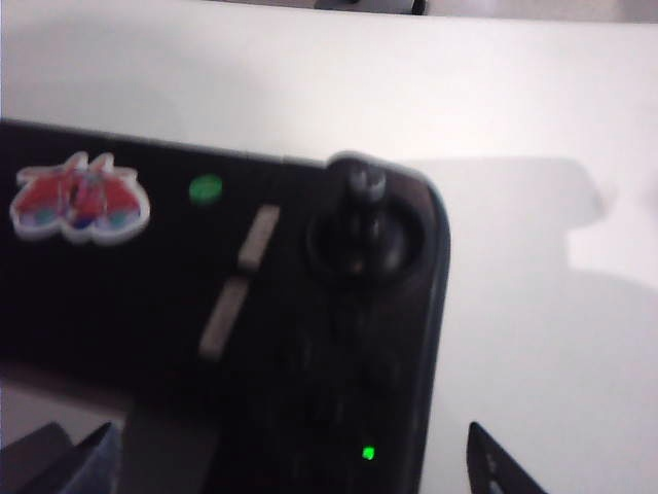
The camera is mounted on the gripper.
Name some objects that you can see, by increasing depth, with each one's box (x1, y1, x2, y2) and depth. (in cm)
1. black game controller: [0, 122, 449, 494], 10.5 cm
2. red moth sticker: [10, 152, 150, 245], 14.3 cm
3. green round sticker: [189, 174, 223, 206], 14.3 cm

